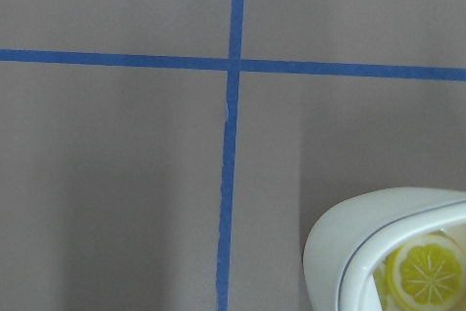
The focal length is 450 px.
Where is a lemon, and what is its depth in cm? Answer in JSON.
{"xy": [428, 269], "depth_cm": 34.2}
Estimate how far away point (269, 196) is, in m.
0.364
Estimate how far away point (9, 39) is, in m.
0.391
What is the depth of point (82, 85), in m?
0.383
